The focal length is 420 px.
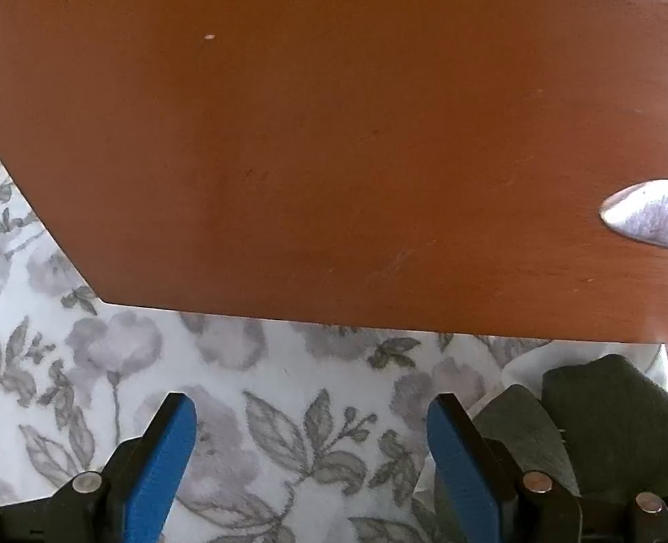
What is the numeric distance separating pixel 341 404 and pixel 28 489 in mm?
206

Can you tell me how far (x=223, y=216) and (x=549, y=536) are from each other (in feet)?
0.29

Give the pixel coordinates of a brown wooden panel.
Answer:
(311, 65)

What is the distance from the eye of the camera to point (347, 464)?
21.0cm

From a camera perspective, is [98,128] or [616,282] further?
[616,282]

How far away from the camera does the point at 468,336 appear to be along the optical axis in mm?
254

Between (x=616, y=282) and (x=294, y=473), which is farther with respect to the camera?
(x=294, y=473)

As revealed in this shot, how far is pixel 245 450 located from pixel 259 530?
4.6cm

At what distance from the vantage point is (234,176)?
7.1 cm

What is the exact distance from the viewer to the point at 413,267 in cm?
9.5

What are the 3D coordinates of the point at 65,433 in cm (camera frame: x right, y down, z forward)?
(-16.2, 9.7, 19.8)

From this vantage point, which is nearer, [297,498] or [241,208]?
[241,208]

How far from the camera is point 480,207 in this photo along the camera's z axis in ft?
0.27

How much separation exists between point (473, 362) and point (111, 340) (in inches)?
9.01

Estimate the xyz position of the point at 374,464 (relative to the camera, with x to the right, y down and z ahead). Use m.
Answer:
(0.023, 0.106, 0.211)

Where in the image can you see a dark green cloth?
(629,437)

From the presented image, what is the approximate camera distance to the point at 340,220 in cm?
8.1

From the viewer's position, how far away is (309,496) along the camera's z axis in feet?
0.65

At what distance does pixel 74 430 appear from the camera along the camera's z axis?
0.20 m
